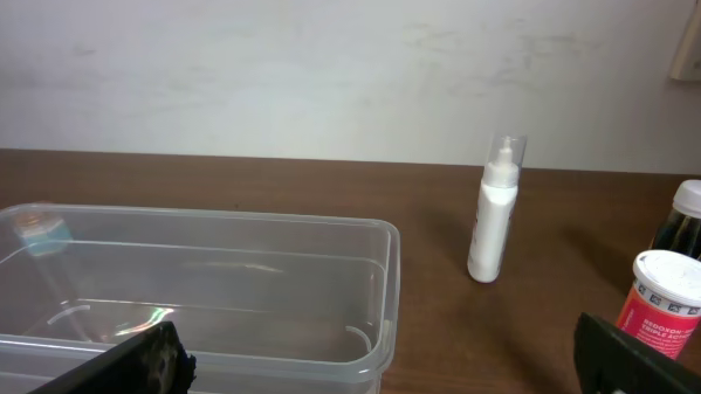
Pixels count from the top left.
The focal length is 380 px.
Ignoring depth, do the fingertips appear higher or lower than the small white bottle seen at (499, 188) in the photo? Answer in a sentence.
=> In the photo, the fingertips appear lower than the small white bottle seen at (499, 188).
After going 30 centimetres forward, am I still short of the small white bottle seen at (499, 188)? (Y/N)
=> N.
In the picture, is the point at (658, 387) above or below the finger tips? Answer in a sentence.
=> The point at (658, 387) appears below the finger tips in the picture.
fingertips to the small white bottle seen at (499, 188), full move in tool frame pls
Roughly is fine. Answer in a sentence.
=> In gripper coordinates, the offset from the fingertips to the small white bottle seen at (499, 188) is 11 centimetres right, 5 centimetres down and 23 centimetres forward.
